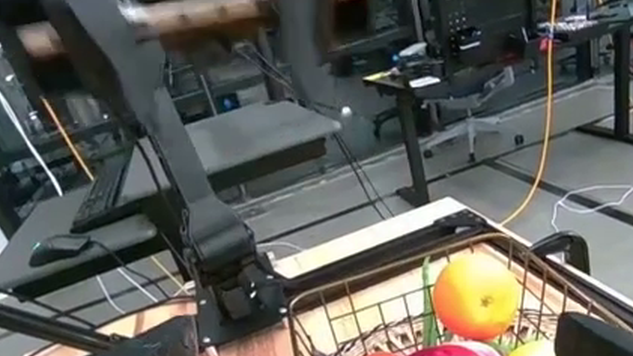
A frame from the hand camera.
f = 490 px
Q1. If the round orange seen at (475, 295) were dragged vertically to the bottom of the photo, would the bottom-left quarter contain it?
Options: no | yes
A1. no

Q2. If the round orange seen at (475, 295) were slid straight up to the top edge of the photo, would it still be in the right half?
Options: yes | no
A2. yes

